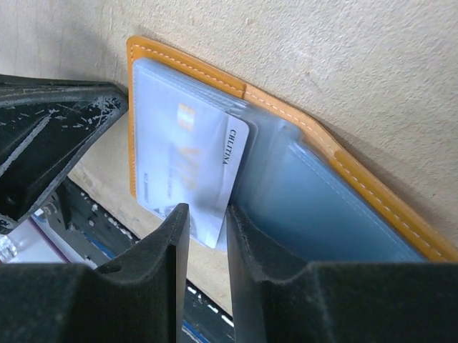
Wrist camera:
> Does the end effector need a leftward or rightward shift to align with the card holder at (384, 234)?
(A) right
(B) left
A
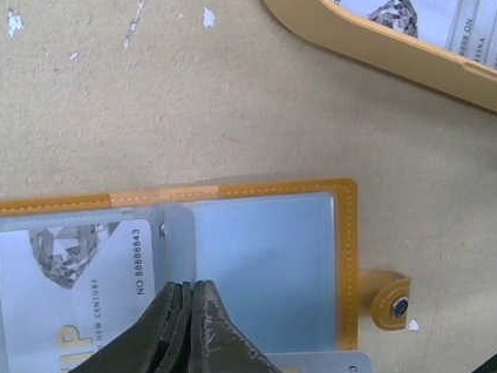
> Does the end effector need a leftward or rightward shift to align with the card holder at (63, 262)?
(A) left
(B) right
A
